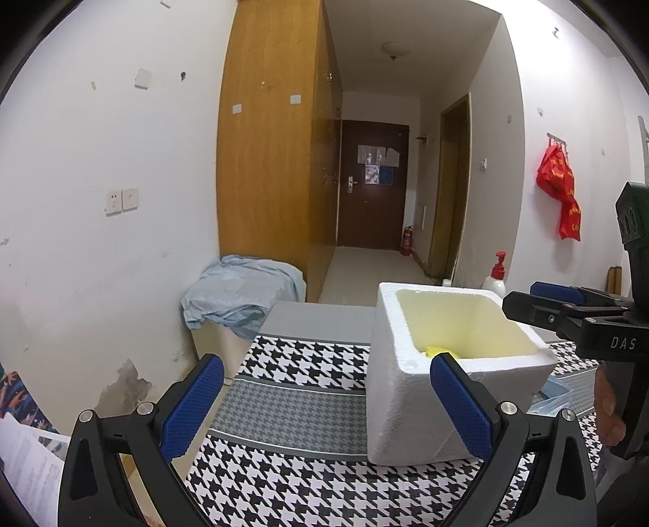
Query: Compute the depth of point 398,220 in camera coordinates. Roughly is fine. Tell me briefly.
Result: Around 377cm.
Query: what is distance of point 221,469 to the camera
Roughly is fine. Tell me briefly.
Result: Somewhere near 21cm.
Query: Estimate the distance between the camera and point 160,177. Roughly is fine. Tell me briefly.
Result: Roughly 86cm from the viewpoint.
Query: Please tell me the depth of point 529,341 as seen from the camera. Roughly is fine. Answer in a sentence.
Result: The camera is 20cm from point 529,341.
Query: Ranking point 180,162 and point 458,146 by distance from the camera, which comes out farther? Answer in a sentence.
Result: Point 458,146 sits farther back.
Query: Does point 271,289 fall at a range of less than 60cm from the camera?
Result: No.
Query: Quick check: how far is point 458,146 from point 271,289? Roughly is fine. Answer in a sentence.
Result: I get 250cm.
